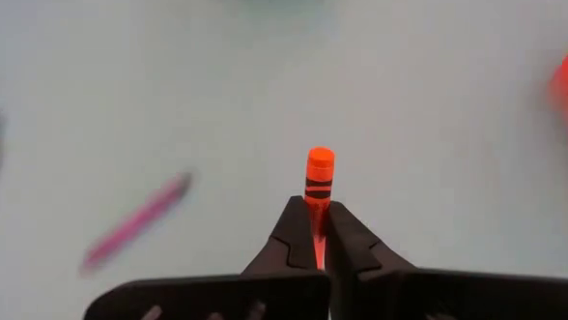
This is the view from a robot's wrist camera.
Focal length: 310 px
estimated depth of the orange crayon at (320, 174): 3.7 inches
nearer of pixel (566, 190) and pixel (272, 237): pixel (272, 237)
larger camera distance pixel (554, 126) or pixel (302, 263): pixel (554, 126)
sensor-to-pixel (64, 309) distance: 8.0 inches
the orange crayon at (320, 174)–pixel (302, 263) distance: 1.4 inches
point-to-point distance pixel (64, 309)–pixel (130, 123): 5.3 inches
